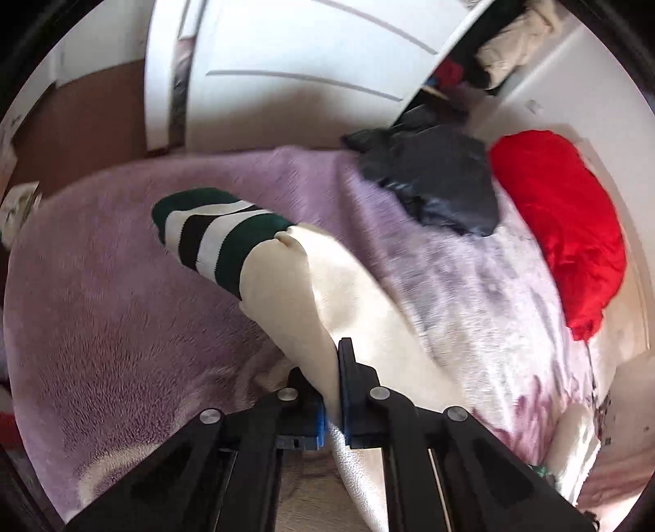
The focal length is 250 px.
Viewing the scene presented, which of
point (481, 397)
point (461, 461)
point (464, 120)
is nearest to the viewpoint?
point (461, 461)

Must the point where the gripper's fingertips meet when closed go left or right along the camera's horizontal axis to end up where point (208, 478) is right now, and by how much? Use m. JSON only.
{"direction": "left", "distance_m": 0.032}

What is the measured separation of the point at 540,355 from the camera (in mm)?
455

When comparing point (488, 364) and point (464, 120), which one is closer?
point (488, 364)

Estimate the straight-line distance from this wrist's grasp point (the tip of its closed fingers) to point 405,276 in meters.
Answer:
0.21

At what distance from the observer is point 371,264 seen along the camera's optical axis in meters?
0.30

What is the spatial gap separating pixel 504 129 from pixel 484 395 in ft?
6.01

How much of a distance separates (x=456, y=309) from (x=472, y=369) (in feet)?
0.30

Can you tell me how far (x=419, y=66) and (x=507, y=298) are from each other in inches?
31.14

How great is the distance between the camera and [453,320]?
1.063ft

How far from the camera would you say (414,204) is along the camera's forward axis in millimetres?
373

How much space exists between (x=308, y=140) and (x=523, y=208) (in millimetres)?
844

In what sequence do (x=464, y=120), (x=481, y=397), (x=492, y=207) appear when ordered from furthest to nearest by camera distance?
(x=464, y=120), (x=492, y=207), (x=481, y=397)

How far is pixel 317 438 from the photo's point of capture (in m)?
0.07

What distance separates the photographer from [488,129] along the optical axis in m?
1.33

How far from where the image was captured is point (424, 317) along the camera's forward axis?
296 millimetres

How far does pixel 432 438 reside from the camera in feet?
0.21

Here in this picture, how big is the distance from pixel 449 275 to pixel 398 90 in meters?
0.76

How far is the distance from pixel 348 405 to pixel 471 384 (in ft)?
1.01

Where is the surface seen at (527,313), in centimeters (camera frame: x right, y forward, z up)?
(48.9, 48.0, -9.3)

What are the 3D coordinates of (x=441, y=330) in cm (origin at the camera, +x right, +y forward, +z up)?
(14.6, 30.2, -7.0)

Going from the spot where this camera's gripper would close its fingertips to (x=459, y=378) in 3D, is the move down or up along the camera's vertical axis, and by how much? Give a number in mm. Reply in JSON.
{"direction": "down", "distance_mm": 100}

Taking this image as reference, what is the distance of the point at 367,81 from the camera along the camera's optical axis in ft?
2.10

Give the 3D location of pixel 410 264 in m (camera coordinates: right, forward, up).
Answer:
(0.108, 0.325, 0.015)

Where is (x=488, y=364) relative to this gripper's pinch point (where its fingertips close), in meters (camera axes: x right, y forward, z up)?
(0.253, 0.198, -0.106)

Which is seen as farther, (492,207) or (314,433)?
(492,207)
